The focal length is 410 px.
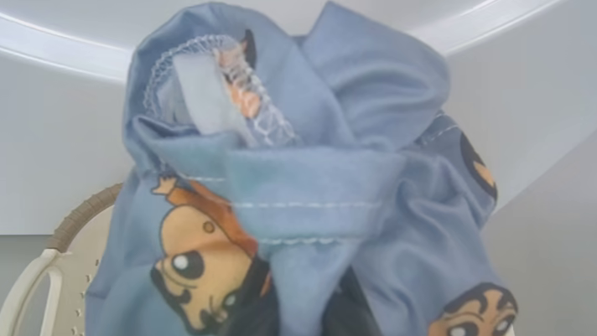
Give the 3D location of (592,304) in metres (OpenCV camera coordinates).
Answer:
(0.351, 0.162, 0.455)

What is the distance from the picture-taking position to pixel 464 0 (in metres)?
0.224

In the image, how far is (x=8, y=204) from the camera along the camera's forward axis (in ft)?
1.081

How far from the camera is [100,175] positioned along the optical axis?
0.307 metres

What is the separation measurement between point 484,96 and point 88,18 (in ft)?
0.794

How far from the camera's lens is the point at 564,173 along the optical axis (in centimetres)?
56.7

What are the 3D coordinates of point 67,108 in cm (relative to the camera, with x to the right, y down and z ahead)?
(-13.5, -3.5, 24.8)

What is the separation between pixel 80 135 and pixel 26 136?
0.032 meters

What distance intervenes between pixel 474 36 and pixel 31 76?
24.3 centimetres

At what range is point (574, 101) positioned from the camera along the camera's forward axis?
28.8 cm

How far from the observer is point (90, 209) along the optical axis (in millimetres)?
276

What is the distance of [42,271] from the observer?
9.66 inches

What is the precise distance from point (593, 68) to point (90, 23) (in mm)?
303

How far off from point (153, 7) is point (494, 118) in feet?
0.777

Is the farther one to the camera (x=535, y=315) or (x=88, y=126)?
(x=535, y=315)

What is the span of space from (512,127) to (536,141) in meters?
0.039

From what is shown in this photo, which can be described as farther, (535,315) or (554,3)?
(535,315)

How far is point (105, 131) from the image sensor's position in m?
0.268

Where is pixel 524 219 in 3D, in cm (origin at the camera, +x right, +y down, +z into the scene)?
(29.3, 6.7, 51.0)

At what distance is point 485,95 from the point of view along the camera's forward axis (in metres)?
0.273
